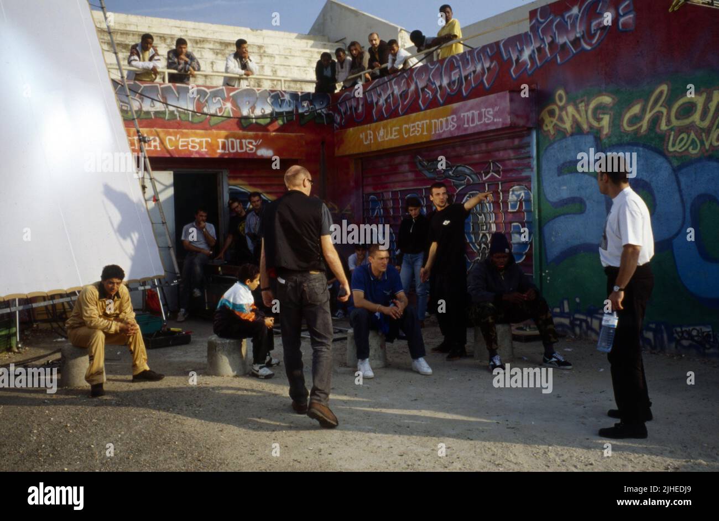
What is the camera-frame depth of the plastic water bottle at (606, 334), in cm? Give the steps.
Opposite edges: (612, 311), (604, 352)
Real size across the view ≈ 27.9 cm
Apparent size = √((612 − 604)² + (352 − 311)²) = 42 px
Focal length ≈ 720 px
Depth = focal length × real size / apparent size = 720 × 27.9 / 42 = 478.3 cm
